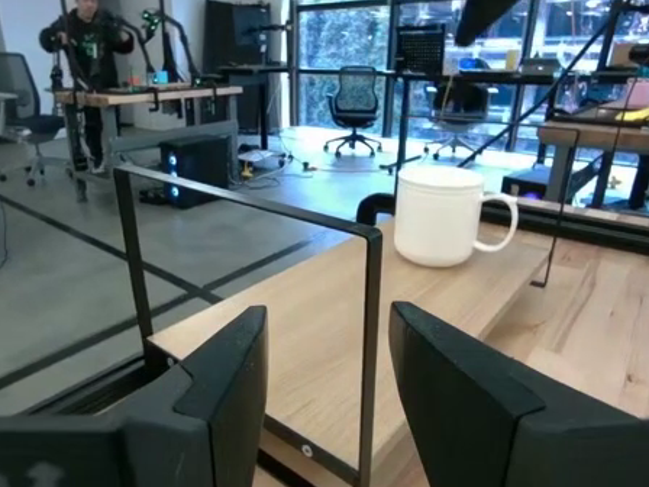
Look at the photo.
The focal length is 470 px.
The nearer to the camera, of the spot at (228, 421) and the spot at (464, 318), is the spot at (228, 421).
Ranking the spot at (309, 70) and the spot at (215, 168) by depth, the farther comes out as the spot at (309, 70).
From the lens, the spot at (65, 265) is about 2.51 meters away.
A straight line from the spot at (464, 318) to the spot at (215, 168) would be 3.29 meters long.
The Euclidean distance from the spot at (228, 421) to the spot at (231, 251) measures 2.77 meters.
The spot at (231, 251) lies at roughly 2.78 meters from the camera.
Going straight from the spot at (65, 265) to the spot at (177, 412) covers 2.85 meters.
